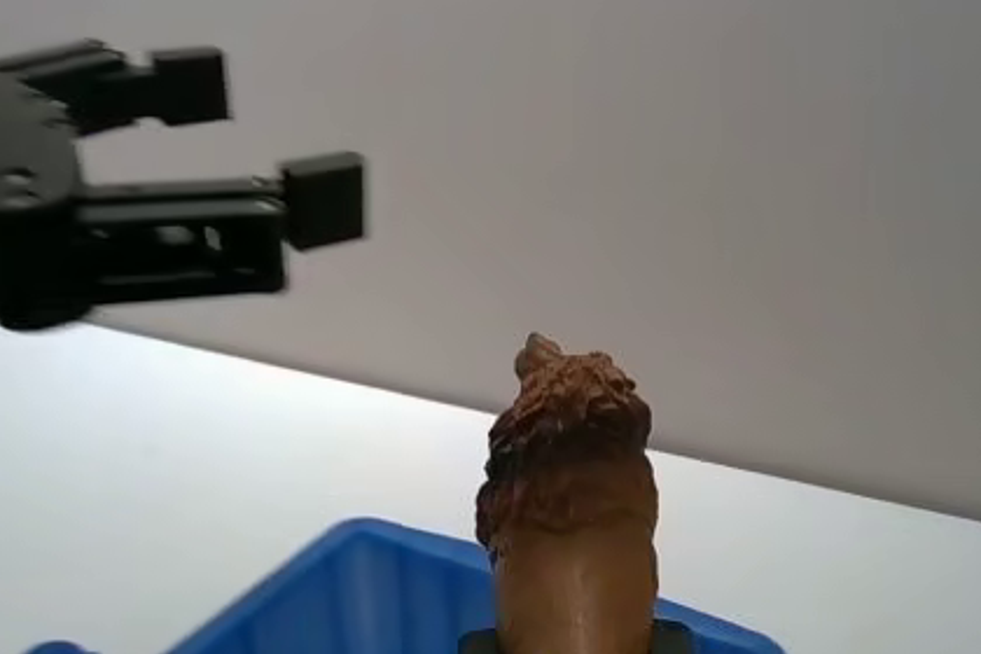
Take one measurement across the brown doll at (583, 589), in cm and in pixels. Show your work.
Real size ≈ 2.9 cm
Opposite edges: (496, 589), (657, 589)
Size in the image = 657 - 496 = 161 px
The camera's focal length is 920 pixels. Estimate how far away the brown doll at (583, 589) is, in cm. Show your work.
Distance from the camera = focal length × real size / size in the image = 920 × 2.9 / 161 = 16.6 cm
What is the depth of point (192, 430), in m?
0.592
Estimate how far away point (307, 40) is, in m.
0.582
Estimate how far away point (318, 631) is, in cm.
35.2
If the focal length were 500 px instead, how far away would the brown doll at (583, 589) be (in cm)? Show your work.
Distance from the camera = focal length × real size / size in the image = 500 × 2.9 / 161 = 9.0 cm
